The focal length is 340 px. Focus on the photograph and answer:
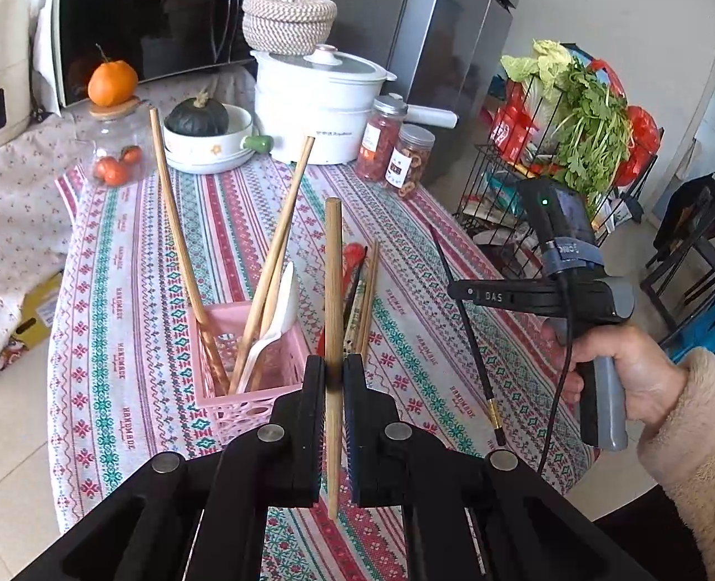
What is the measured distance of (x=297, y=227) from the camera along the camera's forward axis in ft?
1.524

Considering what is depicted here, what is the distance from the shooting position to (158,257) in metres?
0.364

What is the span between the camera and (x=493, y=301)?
24.8cm

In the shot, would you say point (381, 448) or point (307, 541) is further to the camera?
point (307, 541)

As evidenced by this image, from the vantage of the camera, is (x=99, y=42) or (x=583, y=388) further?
(x=99, y=42)

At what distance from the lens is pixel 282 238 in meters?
0.226

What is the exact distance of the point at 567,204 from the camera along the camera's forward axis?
9.03 inches

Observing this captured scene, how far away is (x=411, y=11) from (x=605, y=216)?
1.937ft

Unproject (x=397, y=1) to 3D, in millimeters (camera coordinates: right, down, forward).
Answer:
(103, -647, 561)

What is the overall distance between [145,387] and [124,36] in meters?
0.580

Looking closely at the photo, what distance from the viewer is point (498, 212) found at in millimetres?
658

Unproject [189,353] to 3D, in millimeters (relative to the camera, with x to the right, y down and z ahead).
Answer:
(-164, 63, 302)

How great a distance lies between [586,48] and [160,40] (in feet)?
8.217

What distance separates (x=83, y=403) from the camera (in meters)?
0.229

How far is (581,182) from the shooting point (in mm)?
401

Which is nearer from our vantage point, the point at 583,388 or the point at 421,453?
the point at 421,453

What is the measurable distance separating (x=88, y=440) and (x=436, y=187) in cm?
136.9

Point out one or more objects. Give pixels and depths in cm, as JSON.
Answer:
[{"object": "white spoon", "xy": [274, 331], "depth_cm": 22.5}, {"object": "thick wooden chopstick", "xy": [333, 292], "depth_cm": 13.7}, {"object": "pink basket", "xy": [256, 397], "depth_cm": 19.3}]
